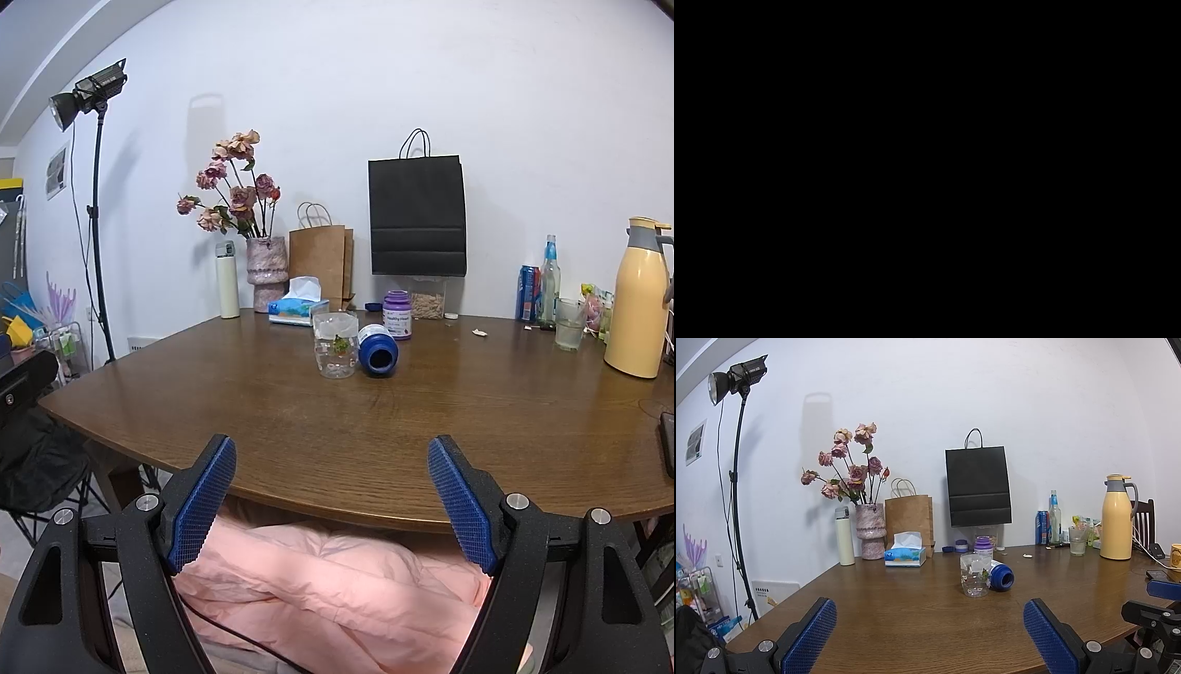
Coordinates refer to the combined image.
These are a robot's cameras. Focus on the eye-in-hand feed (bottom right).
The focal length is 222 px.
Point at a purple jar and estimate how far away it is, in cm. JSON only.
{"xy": [983, 548], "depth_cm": 69.5}
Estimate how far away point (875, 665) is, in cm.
26.6
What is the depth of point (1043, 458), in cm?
95.8
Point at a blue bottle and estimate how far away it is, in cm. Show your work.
Pixel: (999, 576)
Endpoints: (998, 592), (1004, 564)
Size in pixels = √((1004 - 998)² + (592 - 564)²) = 29 px
Physical size ≈ 6.7 cm
Distance from the camera = focal length · physical size / size in pixels = 222 · 6.7 / 29 = 51.3 cm
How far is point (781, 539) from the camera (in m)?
1.03
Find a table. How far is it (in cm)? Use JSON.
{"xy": [916, 629], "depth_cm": 36.6}
